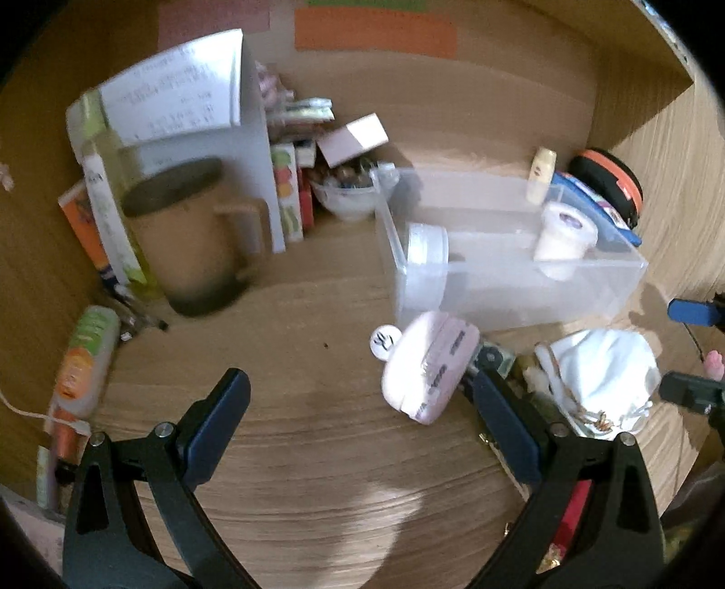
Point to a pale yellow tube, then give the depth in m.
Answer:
(542, 174), 0.353 m

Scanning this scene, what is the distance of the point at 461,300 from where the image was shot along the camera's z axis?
0.17 metres

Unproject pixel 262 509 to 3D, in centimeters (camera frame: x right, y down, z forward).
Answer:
(-5.5, 12.1, 11.3)

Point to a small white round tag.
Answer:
(385, 340)

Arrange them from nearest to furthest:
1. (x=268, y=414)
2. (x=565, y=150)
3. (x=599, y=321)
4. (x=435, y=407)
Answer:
(x=435, y=407) → (x=268, y=414) → (x=599, y=321) → (x=565, y=150)

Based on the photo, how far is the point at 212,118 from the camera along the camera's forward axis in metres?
0.14

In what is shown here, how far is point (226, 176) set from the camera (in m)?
0.21

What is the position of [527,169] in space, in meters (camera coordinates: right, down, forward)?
(0.287, -0.215, 0.388)

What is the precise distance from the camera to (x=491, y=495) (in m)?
0.12

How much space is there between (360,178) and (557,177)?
1.125 feet

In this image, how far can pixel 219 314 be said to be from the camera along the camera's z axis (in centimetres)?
21.7

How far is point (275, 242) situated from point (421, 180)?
6.41 inches

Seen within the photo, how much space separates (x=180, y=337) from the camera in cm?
19.7

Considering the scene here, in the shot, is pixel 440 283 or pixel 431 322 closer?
pixel 431 322

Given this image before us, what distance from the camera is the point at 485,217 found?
30.0cm

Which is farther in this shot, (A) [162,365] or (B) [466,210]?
(B) [466,210]

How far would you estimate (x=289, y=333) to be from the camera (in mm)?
206

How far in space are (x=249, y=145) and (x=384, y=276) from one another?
0.553ft

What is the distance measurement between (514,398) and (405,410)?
6.0 centimetres
